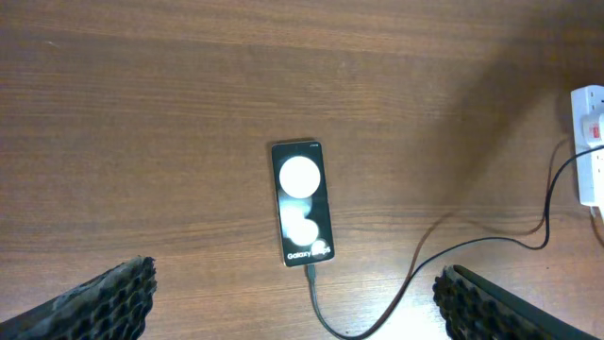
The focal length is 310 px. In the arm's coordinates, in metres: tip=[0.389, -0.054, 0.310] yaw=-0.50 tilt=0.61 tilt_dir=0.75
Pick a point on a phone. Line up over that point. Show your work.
Phone: at (300, 185)
Spot straight below the gripper: (249, 223)
Offset right in the image ≈ 0.066 m
Offset up in the image ≈ 0.051 m
Image right, in the arm's axes = (cos(yaw), sin(yaw)) = (cos(-0.50), sin(-0.50)) = (0.878, -0.479)
Image up, in the arm's axes = (-sin(yaw), cos(yaw)) = (0.479, 0.878)
Move = offset right × image right + offset up × image up = 0.066 × (0.878, -0.479) + 0.051 × (0.479, 0.878) = (0.082, 0.013) m
Goal = tip + move = (0.389, -0.054) + (0.082, 0.013) = (0.471, -0.041) m
Length of the move = √(0.082² + 0.013²) = 0.083 m
Lined up before moving (within 0.02 m)? 0.083 ≥ 0.02, so no
